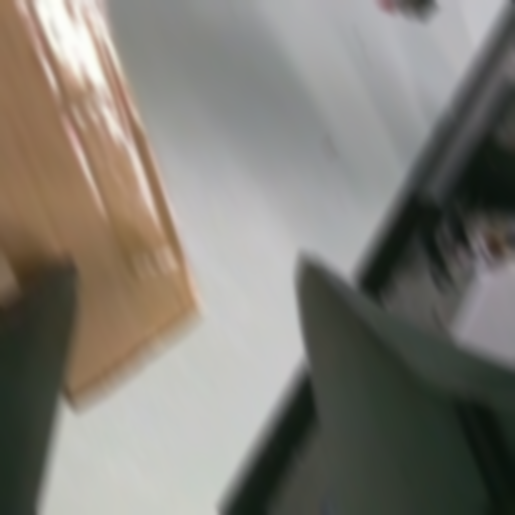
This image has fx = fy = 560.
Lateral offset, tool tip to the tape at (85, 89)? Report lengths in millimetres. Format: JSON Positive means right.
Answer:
{"right_mm": -26}
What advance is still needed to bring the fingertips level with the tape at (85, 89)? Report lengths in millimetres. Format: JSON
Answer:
{"estimate_mm": 34}
